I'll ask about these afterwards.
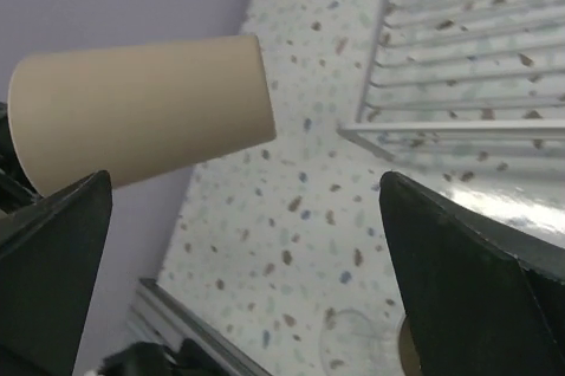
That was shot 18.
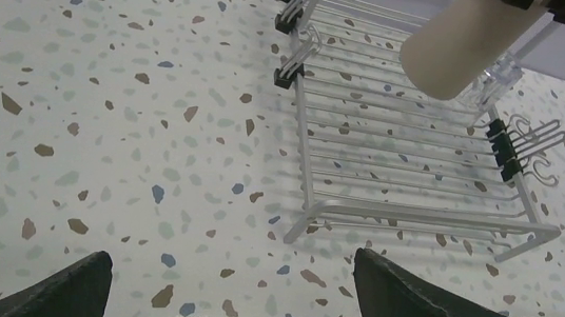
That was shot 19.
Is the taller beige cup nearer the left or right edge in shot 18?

left

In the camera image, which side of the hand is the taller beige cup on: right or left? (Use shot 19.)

right

